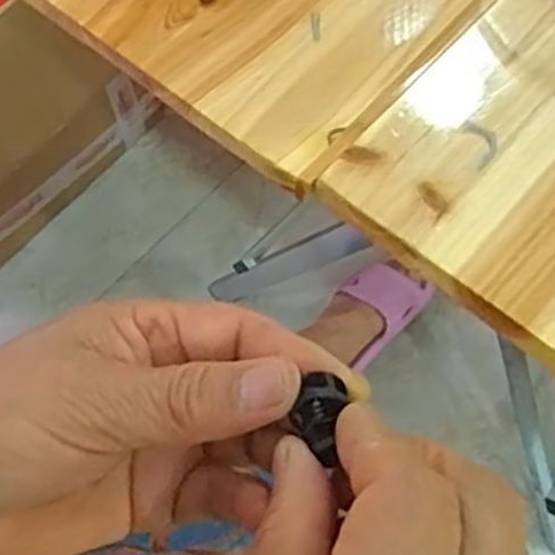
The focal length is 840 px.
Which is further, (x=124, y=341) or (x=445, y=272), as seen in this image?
(x=445, y=272)

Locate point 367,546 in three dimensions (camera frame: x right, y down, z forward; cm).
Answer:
(1.8, 5.4, 16.6)

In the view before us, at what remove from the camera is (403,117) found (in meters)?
0.378

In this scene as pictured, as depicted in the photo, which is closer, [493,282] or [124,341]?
[124,341]

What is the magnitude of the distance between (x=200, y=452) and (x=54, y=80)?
2.764ft

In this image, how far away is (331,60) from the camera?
15.59 inches

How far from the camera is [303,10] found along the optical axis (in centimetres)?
41.0

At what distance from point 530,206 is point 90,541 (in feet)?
0.733

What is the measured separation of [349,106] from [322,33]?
43 millimetres

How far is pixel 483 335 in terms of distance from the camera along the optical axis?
1.175 m

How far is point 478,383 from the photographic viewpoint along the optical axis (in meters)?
1.151

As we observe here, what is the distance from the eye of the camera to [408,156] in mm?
370

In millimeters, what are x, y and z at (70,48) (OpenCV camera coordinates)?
(-245, -270, 1003)

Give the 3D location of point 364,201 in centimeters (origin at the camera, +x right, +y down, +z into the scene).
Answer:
(3.7, -3.2, 36.0)

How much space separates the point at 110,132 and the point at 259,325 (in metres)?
1.077

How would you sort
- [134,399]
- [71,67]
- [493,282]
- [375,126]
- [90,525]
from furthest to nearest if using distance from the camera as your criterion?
[71,67]
[375,126]
[493,282]
[90,525]
[134,399]

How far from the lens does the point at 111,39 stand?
401 mm

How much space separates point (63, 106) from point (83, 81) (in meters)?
0.040

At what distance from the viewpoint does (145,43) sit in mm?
400

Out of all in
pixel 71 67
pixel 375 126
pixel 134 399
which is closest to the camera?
pixel 134 399

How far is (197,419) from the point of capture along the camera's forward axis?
22.5cm

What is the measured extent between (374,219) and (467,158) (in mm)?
52
